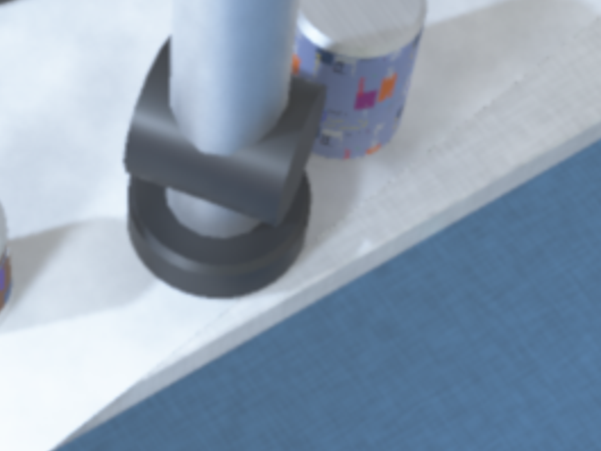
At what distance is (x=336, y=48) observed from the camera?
38.76 inches

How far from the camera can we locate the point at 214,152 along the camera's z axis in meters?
0.931

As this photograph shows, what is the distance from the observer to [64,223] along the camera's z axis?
3.418 feet

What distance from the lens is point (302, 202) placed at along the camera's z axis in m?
1.021

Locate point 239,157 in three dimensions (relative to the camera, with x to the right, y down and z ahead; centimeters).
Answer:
(-3.0, -3.4, 93.0)

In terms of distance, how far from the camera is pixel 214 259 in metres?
0.999

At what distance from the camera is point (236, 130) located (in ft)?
2.987

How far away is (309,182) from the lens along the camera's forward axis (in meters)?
1.032

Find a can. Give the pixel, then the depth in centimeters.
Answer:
[359, 44], 98.4 centimeters

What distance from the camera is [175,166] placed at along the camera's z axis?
0.942m

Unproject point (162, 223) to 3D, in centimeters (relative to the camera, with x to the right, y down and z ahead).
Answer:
(-7.4, -0.1, 100.7)
